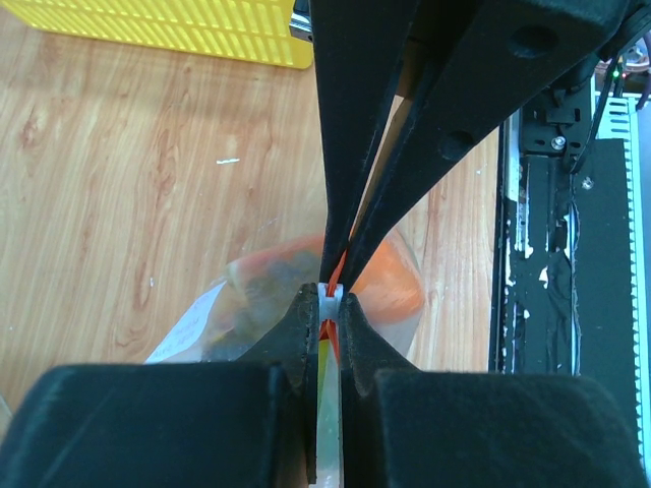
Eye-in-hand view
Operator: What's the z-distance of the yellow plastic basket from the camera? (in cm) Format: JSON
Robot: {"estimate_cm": 39.3}
